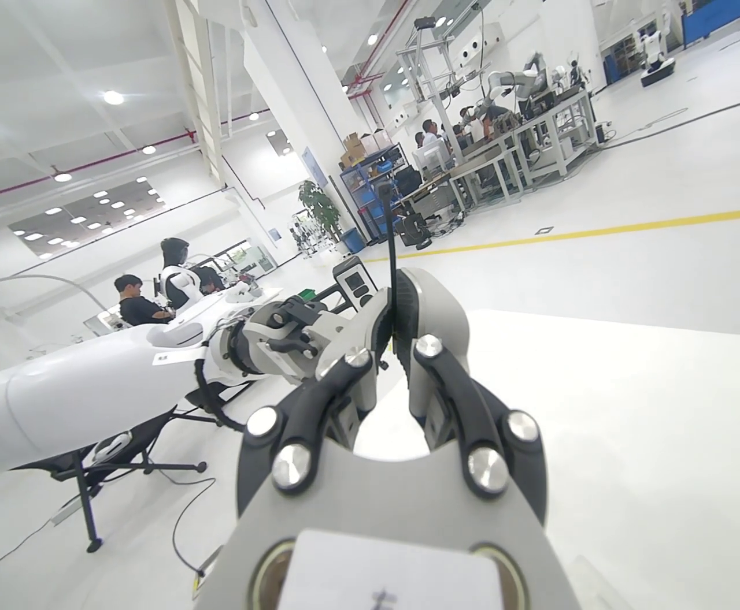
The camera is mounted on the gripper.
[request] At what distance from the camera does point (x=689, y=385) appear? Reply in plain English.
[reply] The depth of point (x=689, y=385) is 0.25 m.
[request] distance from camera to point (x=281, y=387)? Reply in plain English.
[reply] In camera coordinates, point (x=281, y=387) has a depth of 2.17 m.
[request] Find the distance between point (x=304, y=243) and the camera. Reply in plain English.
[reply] The camera is separated from point (x=304, y=243) by 5.86 m.
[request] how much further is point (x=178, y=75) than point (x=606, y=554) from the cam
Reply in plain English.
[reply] Relative to point (x=606, y=554), point (x=178, y=75) is further back by 4.35 m.
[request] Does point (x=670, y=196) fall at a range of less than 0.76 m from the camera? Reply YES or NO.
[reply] NO
